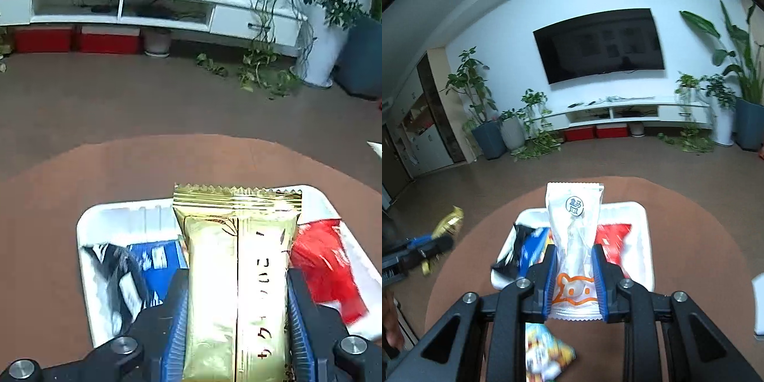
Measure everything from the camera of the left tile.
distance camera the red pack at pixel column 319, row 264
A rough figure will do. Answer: 31 centimeters
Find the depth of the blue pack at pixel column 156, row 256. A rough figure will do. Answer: 34 centimeters
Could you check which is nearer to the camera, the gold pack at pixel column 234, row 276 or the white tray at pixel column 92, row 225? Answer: the gold pack
